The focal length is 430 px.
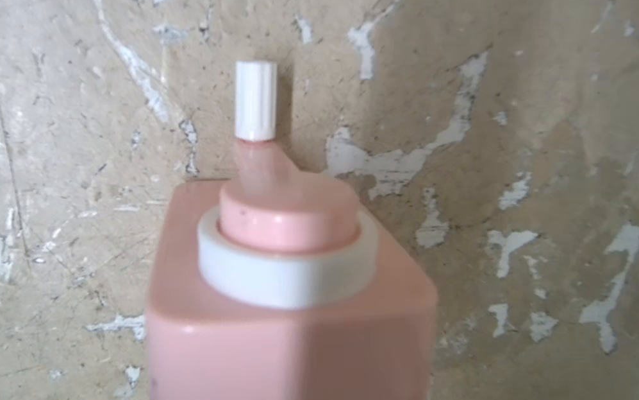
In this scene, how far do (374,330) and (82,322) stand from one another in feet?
0.373

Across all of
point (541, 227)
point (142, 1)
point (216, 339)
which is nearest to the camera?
point (216, 339)

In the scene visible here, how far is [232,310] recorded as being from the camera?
6.9 cm

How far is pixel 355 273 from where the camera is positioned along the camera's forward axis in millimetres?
75

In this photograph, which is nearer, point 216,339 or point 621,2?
point 216,339

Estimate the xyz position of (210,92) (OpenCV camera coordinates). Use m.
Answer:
(-0.033, -0.030, 0.129)

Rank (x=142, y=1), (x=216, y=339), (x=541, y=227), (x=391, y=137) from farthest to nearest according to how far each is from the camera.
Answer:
(x=541, y=227), (x=391, y=137), (x=142, y=1), (x=216, y=339)

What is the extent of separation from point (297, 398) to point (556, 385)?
0.603 feet

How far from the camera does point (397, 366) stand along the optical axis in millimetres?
77

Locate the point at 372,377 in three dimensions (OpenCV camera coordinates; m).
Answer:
(0.009, 0.029, 0.076)

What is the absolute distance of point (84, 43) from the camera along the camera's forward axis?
0.117m

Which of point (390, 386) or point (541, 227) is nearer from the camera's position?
point (390, 386)

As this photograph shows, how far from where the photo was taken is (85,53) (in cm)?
11.8

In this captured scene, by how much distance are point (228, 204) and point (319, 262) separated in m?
0.019

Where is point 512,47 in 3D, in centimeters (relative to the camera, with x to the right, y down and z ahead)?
(6.5, -4.8, 15.0)

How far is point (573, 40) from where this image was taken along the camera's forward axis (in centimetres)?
15.5

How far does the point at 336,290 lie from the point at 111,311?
10.3 centimetres

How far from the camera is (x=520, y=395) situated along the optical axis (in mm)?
205

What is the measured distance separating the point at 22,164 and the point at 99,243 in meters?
0.031

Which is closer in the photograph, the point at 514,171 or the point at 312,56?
the point at 312,56

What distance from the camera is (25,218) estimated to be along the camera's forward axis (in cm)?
12.7

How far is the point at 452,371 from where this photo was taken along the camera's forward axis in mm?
189

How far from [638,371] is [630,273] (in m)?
0.057
